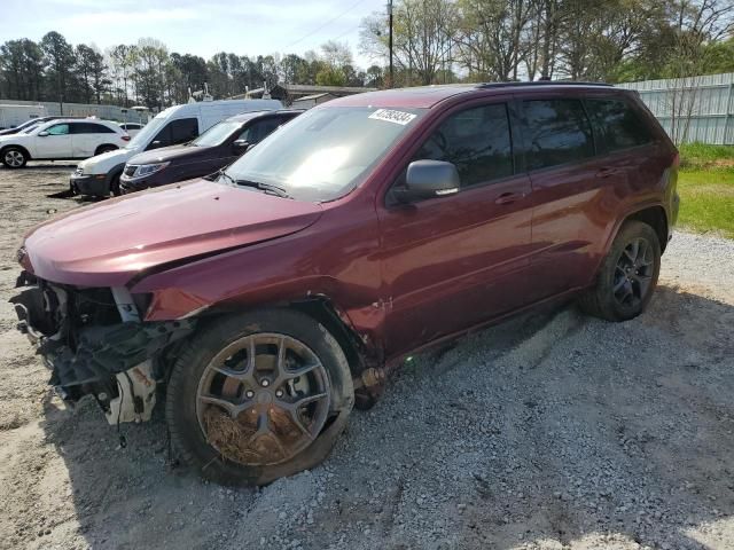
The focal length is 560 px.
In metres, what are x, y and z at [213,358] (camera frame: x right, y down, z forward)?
(-0.69, 0.37, 2.54)

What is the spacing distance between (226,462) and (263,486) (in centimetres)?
22

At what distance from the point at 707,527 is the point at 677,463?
47 cm

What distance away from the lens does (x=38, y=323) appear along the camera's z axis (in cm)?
310

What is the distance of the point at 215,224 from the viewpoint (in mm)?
2721

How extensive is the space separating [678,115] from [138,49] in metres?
76.0

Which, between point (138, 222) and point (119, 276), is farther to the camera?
point (138, 222)

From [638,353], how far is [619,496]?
5.57 feet

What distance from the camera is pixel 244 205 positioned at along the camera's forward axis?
2.96 m

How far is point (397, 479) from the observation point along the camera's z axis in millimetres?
2791

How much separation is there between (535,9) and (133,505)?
38.2 meters

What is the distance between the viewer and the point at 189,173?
8.68 metres

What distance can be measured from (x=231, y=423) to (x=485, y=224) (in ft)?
5.94

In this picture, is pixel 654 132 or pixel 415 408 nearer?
pixel 415 408

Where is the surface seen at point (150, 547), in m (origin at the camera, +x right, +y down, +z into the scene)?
(-0.92, 1.15, 2.39)

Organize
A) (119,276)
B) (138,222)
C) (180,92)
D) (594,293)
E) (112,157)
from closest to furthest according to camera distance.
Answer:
1. (119,276)
2. (138,222)
3. (594,293)
4. (112,157)
5. (180,92)

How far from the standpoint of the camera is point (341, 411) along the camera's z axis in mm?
2869

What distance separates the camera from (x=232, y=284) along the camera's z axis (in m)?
2.47

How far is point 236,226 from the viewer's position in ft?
8.77

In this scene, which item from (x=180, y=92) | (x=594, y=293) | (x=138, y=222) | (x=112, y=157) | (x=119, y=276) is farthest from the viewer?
(x=180, y=92)

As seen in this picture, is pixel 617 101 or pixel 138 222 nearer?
pixel 138 222

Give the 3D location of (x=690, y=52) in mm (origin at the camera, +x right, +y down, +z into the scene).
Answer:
(10521, -7244, 18297)

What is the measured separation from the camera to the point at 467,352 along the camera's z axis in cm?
407
